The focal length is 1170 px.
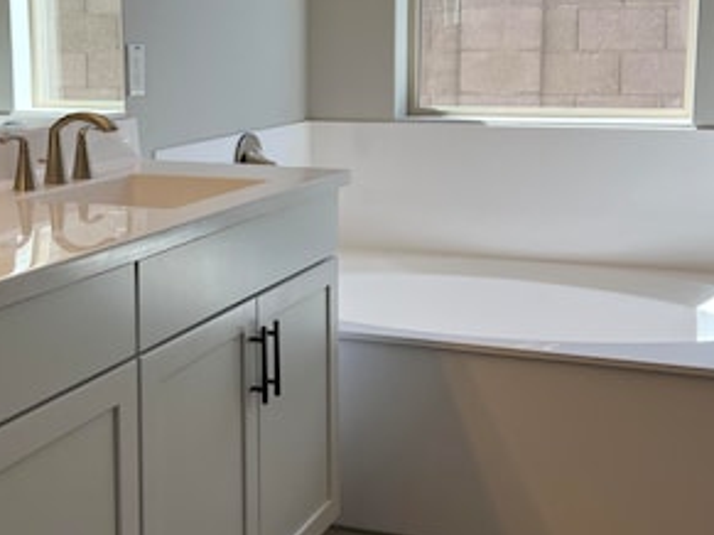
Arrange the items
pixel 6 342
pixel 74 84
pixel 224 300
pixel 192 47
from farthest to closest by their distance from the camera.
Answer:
pixel 192 47 > pixel 74 84 > pixel 224 300 > pixel 6 342

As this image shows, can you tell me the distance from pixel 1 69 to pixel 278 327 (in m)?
0.70

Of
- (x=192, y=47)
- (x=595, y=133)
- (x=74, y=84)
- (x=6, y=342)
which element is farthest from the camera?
(x=595, y=133)

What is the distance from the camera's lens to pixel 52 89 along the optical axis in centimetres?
228

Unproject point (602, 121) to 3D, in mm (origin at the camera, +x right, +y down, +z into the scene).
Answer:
(698, -420, 3390)

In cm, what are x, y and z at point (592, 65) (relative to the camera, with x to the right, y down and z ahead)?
(68, -59, 342)

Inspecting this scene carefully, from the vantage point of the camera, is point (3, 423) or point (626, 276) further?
point (626, 276)

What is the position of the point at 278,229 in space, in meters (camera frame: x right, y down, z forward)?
(-0.14, -0.07, 2.08)

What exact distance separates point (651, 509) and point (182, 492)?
3.68ft

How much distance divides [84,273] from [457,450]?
133 centimetres

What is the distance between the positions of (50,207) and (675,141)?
6.36 feet

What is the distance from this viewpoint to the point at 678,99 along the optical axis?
3355 millimetres

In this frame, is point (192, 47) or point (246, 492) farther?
point (192, 47)

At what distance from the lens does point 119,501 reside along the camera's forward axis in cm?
160

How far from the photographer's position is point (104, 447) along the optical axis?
1.56 m

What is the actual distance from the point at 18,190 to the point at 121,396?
0.64 m

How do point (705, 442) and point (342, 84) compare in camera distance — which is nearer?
point (705, 442)

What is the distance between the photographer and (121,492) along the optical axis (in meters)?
1.60

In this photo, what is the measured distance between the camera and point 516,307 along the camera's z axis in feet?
10.6

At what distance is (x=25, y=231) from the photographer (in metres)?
1.65

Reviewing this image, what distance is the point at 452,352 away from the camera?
2.57 metres

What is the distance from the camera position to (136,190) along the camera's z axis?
7.39 ft

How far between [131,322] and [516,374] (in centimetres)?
114
